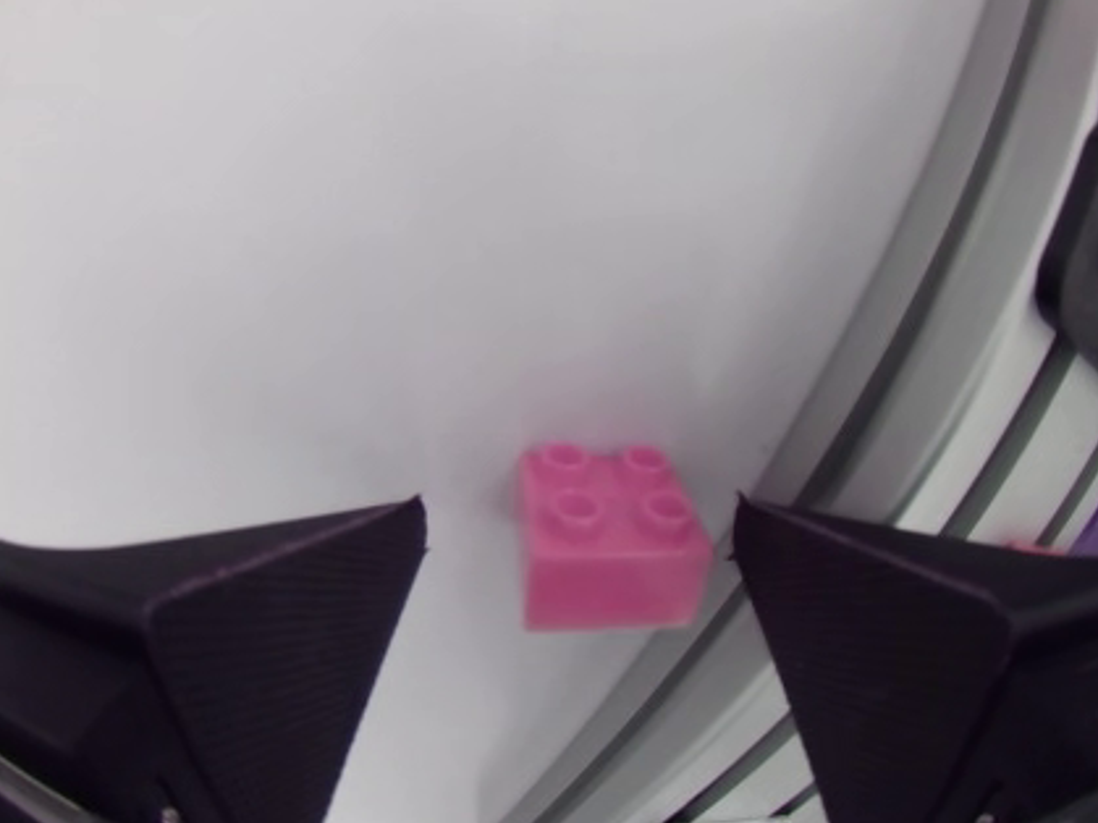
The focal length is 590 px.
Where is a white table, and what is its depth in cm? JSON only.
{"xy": [289, 195], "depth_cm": 9.3}
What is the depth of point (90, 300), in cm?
9.2
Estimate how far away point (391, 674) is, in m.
0.141
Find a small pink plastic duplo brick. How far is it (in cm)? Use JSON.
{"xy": [609, 535], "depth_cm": 9.6}
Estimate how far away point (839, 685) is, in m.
0.070
